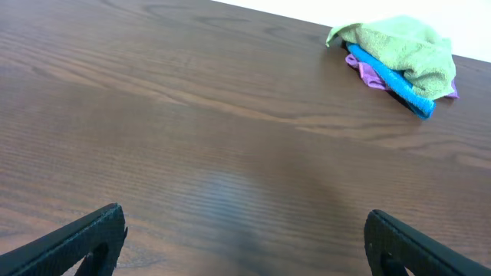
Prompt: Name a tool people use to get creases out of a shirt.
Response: An iron

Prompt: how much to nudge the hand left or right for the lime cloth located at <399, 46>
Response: right by 245 mm

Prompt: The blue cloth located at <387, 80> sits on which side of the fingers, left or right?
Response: right

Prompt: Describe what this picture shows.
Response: A small pile of green, blue and purple cloths lies near the far edge of a brown surface, with two dark gripper tips at the bottom corners.

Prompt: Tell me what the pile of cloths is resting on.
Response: The brown wood-grain surface

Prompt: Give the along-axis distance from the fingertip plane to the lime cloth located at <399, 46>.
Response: 345 mm

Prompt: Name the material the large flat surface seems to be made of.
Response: Wood, or a wood-look finish

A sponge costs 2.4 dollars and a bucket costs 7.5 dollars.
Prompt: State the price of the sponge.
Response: The sponge costs 2.4 dollars.

